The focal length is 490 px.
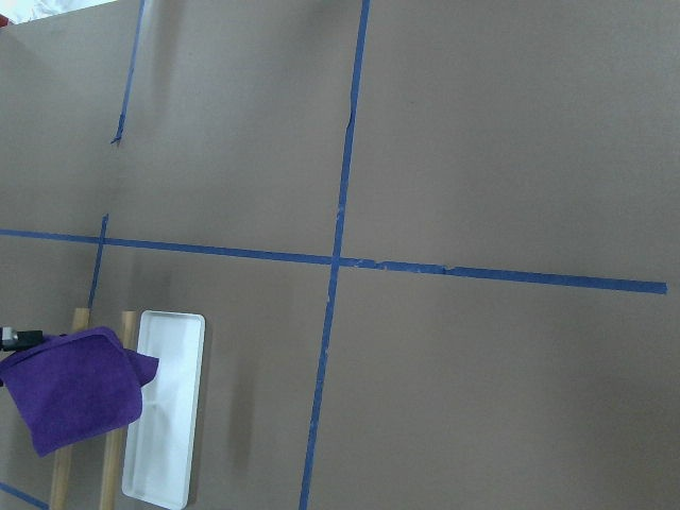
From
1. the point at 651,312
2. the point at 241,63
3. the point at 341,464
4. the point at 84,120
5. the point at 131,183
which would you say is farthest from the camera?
the point at 84,120

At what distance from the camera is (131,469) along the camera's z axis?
659 millimetres

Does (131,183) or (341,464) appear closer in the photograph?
(341,464)

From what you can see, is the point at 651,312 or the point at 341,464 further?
the point at 341,464

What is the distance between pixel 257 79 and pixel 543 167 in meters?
0.39

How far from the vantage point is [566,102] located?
484 mm

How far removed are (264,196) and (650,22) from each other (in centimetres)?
44.9

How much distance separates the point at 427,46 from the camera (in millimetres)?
558

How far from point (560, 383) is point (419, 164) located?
0.862ft

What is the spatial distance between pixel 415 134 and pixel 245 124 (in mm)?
242

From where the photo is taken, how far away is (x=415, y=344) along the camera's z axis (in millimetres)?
515

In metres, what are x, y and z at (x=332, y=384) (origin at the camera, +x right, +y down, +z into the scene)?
(-0.010, 0.147, 0.550)

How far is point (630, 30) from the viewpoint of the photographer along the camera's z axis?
467mm

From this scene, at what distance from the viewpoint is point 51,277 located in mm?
791

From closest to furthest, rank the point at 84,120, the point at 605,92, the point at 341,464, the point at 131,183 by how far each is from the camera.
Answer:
the point at 605,92 < the point at 341,464 < the point at 131,183 < the point at 84,120

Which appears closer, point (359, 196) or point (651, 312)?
point (651, 312)

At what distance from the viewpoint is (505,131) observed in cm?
50.6

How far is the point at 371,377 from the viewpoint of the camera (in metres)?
0.53

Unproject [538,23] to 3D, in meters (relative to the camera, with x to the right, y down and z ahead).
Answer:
(0.203, -0.237, 0.507)

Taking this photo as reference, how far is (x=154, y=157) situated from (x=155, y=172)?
0.02m

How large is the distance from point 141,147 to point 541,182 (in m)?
0.57

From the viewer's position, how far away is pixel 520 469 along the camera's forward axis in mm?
456

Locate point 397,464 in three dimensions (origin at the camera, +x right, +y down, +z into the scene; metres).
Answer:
(0.058, 0.218, 0.506)
